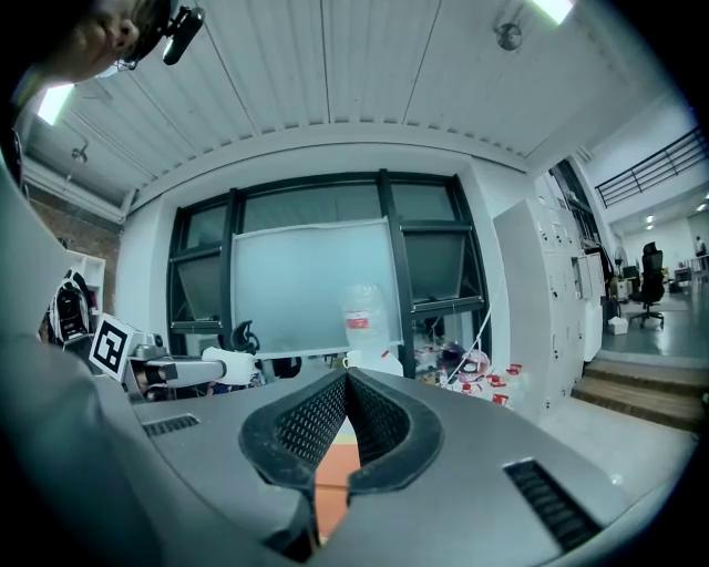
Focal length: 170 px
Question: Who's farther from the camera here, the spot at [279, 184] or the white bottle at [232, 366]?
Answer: spot at [279, 184]

